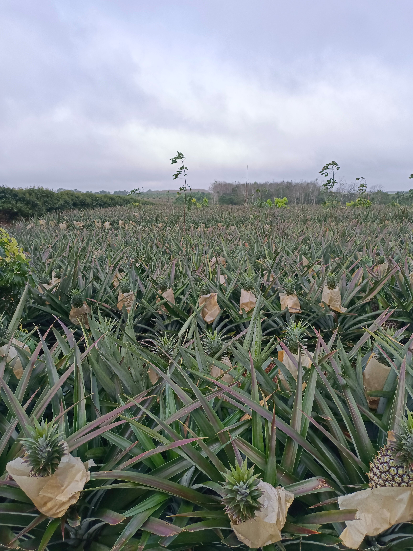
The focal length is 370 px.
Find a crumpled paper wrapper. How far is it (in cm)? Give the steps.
Location: (53, 485)
Endpoints: (18, 484), (88, 480)
Size in pixels = √((88 - 18)² + (484 - 480)²) = 70 px
Actual size ≈ 17.1 cm
Depth = focal length · actual size / size in pixels = 370 · 17.1 / 70 = 90.4 cm
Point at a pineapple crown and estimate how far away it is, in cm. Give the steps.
Location: (240, 493)
Endpoints: (241, 522), (244, 461)
Size in pixels = √((244 - 241)² + (522 - 461)²) = 61 px
Actual size ≈ 14.0 cm
Depth = focal length · actual size / size in pixels = 370 · 14.0 / 61 = 84.9 cm
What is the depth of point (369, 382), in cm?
131.8
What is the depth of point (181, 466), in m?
1.051
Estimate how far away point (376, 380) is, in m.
1.301
